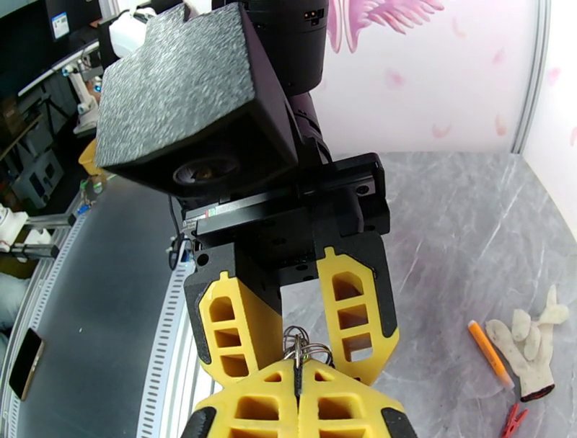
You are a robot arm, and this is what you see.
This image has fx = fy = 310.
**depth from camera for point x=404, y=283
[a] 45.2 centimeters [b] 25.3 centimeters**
a

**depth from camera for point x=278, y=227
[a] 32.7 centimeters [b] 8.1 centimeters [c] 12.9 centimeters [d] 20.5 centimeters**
c

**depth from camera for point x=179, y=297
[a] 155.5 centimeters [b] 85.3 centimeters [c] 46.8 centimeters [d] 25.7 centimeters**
c

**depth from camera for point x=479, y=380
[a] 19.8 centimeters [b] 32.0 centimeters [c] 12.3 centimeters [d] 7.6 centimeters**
b

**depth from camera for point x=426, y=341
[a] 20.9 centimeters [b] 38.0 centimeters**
b

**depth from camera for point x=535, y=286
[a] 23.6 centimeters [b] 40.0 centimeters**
b

